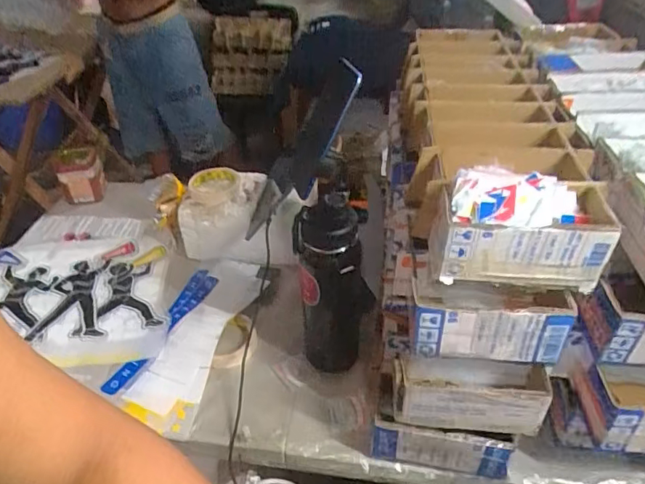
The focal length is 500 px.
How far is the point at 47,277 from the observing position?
3.014 ft

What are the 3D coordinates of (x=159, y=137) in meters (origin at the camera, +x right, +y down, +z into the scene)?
(-0.725, -0.462, 2.187)

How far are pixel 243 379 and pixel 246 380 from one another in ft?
0.038

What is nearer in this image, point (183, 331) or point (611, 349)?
point (611, 349)

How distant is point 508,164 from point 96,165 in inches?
34.84

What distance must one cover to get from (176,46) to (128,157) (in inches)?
34.31

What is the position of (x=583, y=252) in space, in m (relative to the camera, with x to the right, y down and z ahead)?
(0.239, 0.010, 0.467)

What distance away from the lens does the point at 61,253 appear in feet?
3.209

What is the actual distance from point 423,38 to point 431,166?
1.577 feet

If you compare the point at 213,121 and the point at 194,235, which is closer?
the point at 194,235

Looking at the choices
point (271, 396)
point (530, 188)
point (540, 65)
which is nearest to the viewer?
point (530, 188)

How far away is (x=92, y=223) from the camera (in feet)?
3.436

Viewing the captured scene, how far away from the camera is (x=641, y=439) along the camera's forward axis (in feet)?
1.713

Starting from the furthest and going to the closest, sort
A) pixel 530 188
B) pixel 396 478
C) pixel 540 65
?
pixel 540 65
pixel 396 478
pixel 530 188

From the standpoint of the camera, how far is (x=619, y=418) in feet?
1.662

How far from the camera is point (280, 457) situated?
64.4 cm

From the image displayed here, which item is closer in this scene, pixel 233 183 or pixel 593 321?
pixel 593 321

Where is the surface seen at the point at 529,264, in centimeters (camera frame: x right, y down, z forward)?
(19.7, 2.2, 48.3)

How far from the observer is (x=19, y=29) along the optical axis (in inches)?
76.84

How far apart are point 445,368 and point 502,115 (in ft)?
1.126

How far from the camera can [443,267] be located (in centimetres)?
49.7

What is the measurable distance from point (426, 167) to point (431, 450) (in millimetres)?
326

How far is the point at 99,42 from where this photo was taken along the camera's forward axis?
201.3cm
